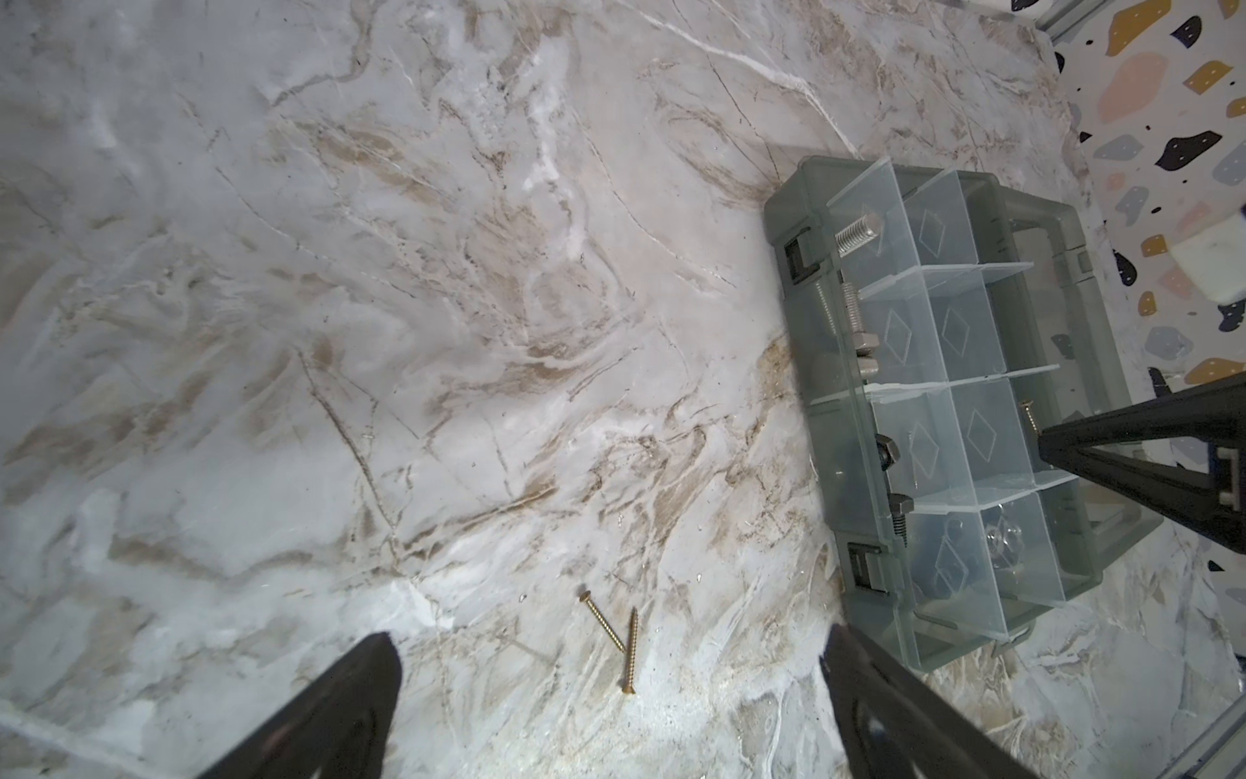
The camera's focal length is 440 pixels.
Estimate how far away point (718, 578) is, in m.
0.266
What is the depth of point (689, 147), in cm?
30.8
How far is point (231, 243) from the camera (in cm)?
20.6
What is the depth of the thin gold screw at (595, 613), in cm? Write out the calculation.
Actual span ≈ 3.6 cm
Endpoints: (582, 593), (620, 651)
Span in the image = √((620 − 582)² + (651 − 593)²) = 69 px
Depth = focal length × actual span / span in the image = 440 × 3.6 / 69 = 23.0 cm
